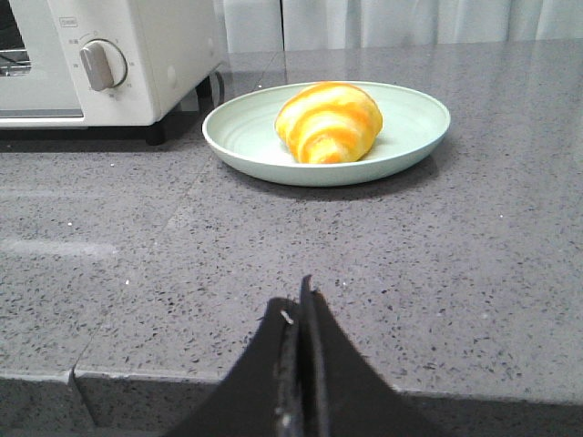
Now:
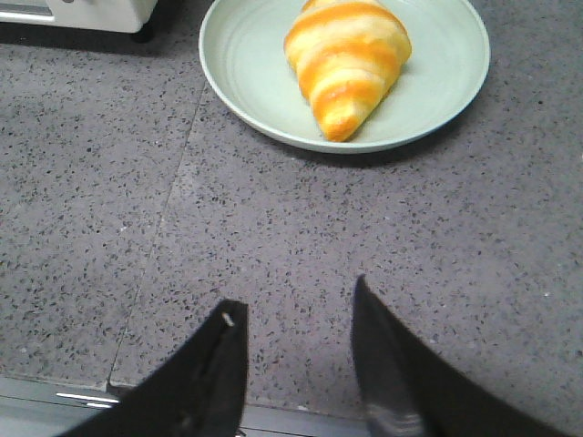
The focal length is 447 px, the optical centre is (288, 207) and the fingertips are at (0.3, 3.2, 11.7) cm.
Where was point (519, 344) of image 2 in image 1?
[537, 312]
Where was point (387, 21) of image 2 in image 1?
[358, 92]
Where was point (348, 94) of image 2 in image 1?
[330, 137]
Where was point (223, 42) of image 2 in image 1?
[224, 134]
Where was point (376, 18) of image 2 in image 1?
[349, 89]
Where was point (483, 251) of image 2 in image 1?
[479, 246]
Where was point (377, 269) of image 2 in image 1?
[372, 264]
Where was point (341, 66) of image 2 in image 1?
[322, 120]
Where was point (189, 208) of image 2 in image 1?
[183, 234]
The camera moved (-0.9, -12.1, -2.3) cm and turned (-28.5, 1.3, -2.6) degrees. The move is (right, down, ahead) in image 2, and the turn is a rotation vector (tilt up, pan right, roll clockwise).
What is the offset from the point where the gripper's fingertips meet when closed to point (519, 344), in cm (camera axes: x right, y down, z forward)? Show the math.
Same point in image 1: (537, 312)
Lens distortion: small
Corrected for the turn = (537, 312) rotated by (28.5, -1.3, 2.6) degrees = (525, 96)
Shift in y = 96 - 344 = -248 px
Pixels from centre = 96 - 207 = -111 px
Depth = (focal length · move down - pixels from centre · move ahead) / shift = (447 · (-12.1) - (-111) · (-2.3)) / (-248) = (-5408.7 - 255.3) / (-248) = -5664 / (-248) = 22.8 cm
Right of the camera ≈ 11.6 cm
Down from the camera ≈ 6.9 cm
From the fingertips = (right, down, depth) - fingertips = (11.6, 6.9, 22.8) - (0.3, 3.2, 11.7) = (11.3, 3.7, 11.1) cm
If I closed now, would that point be between the fingertips? no
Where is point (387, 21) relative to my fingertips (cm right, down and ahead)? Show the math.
Same point in image 1: (358, 92)
Lens distortion: small
Corrected for the turn = (358, 92) rotated by (28.5, -1.3, 2.6) degrees = (381, -203)
Shift in y = -203 - 21 = -224 px
Pixels from centre = -203 - 207 = -410 px
Depth = (focal length · move down - pixels from centre · move ahead) / shift = (447 · (-12.1) - (-410) · (-2.3)) / (-224) = (-5408.7 - 943) / (-224) = -6351.7 / (-224) = 28.4 cm
Right of the camera = (x - centre x) · depth / focal length = (387 - 288) · 28.4 / 447 = 6.3 cm
Down from the camera = (y - centre y) · depth / focal length = (21 - 207) · 28.4 / 447 = -11.8 cm
From the fingertips = (right, down, depth) - fingertips = (6.3, -11.8, 28.4) - (0.3, 3.2, 11.7) = (6.0, -15.0, 16.7) cm
If I closed now, would that point be between the fingertips? no
